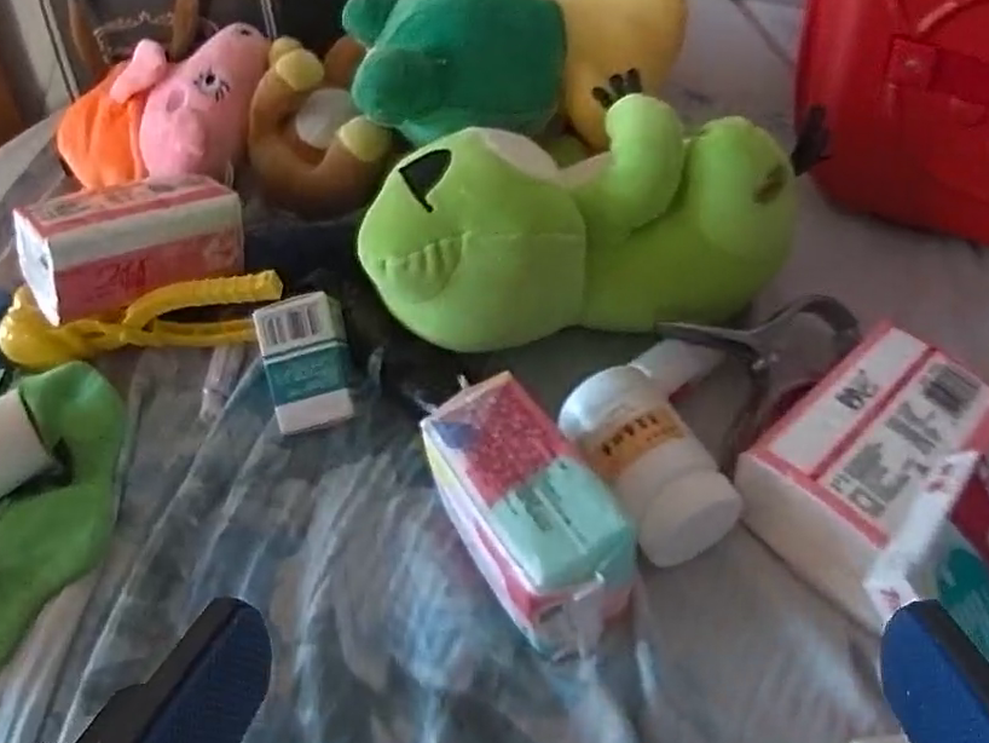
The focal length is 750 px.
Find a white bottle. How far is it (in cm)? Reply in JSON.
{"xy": [622, 420], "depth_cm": 29.6}
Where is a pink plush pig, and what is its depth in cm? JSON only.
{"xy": [198, 98], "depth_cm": 39.3}
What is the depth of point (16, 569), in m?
0.28
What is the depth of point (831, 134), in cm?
40.6
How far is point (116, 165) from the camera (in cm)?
42.5
